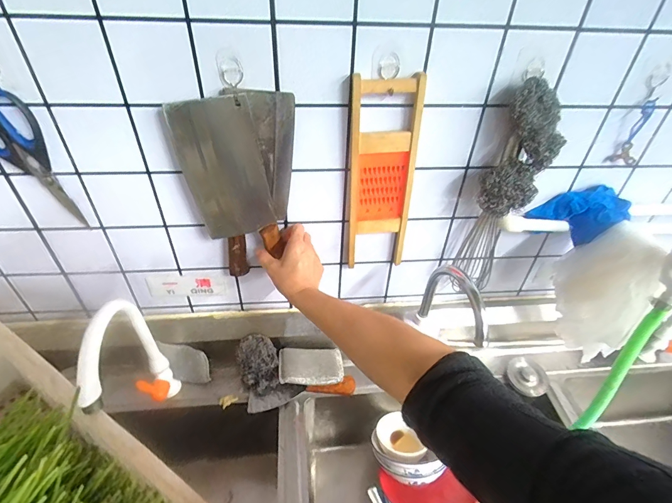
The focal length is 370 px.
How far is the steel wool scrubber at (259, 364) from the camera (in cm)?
72.9
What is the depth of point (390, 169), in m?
0.584
